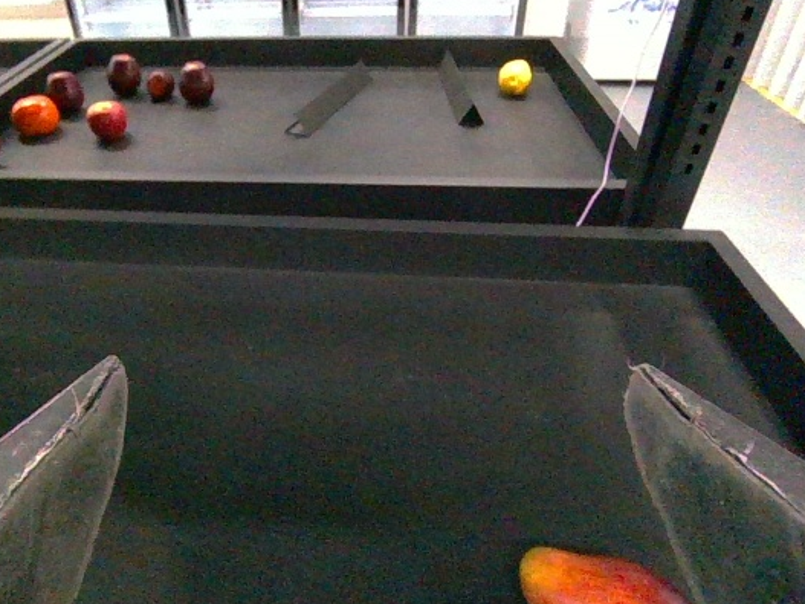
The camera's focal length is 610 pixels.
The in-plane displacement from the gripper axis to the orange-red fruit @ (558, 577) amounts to 16 centimetres right and 36 centimetres down.
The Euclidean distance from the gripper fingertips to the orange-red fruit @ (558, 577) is 44 centimetres.
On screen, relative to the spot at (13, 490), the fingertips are higher.
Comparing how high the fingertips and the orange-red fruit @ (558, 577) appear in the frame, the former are higher.
